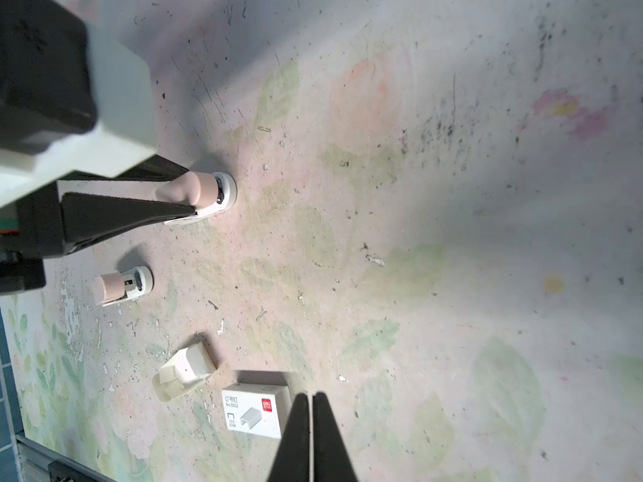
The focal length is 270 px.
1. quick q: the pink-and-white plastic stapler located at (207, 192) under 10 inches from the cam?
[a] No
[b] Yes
b
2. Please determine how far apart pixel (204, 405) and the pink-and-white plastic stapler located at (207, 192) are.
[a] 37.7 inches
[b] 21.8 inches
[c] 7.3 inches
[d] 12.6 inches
c
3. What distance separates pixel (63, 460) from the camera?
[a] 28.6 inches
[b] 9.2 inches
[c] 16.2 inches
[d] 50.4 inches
c
